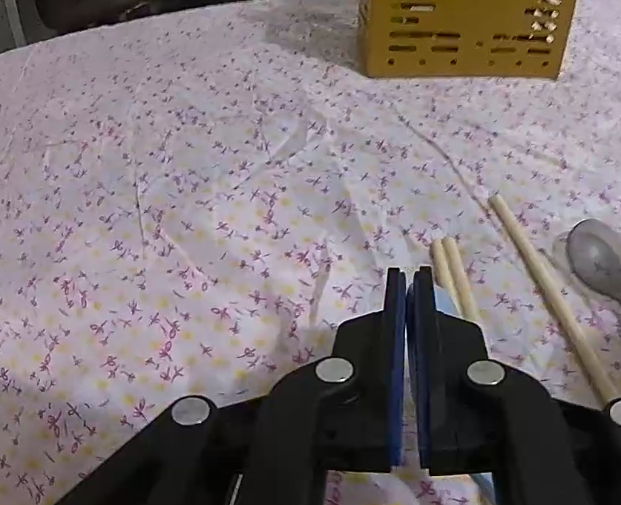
point-to-point distance the spot at pixel (277, 272)–the spot at pixel (409, 217) (metres) = 0.066
farther from lens, the spot at pixel (50, 67) or the spot at pixel (384, 422) = spot at pixel (50, 67)
the spot at pixel (153, 93) range from camera (metres) = 0.288
sensor-to-spot at pixel (347, 280) distance (metres) = 0.189
the spot at pixel (423, 282) depth (metres) = 0.118
depth at the spot at pixel (409, 217) (metres) = 0.208
